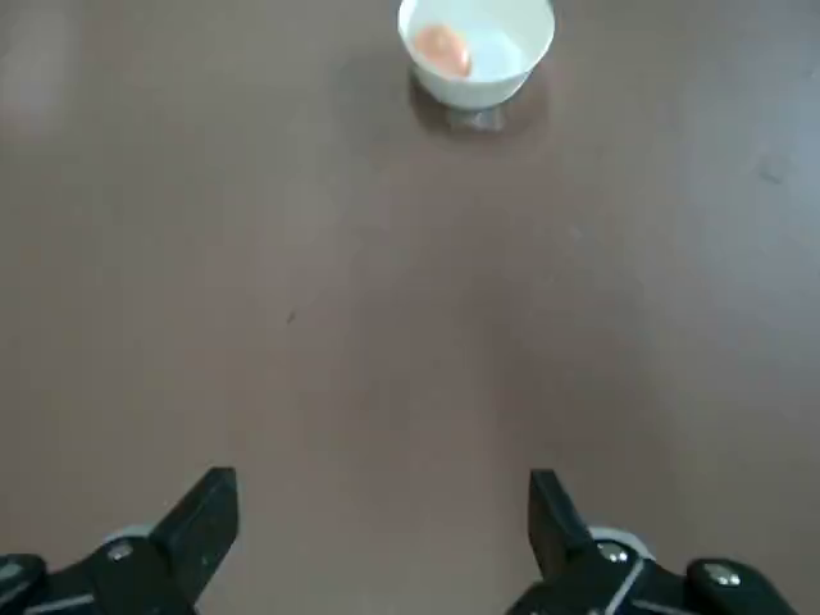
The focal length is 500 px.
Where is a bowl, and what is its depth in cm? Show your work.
Location: (477, 51)
Edges: (411, 60), (540, 60)
Span in pixels = 540 − 411 = 129 px
True span ≈ 10.0 cm
Depth = focal length × true span / span in pixels = 500 × 10.0 / 129 = 38.8 cm
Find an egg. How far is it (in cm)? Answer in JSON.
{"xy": [445, 49], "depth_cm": 38.5}
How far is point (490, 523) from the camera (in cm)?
32.8
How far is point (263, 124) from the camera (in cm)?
39.6
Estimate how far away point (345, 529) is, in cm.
32.5
